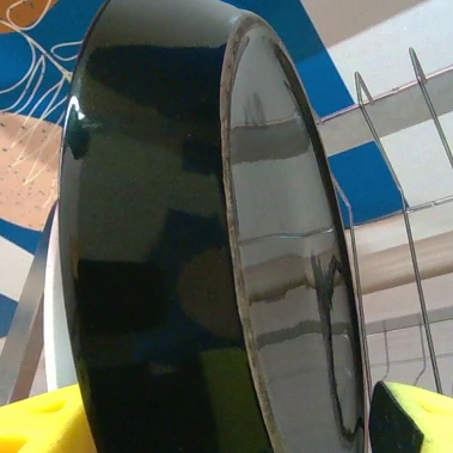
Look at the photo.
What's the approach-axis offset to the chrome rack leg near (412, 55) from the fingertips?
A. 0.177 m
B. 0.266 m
B
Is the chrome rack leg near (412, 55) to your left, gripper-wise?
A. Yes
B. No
B
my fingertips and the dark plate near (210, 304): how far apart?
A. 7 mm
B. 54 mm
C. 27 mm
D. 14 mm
C
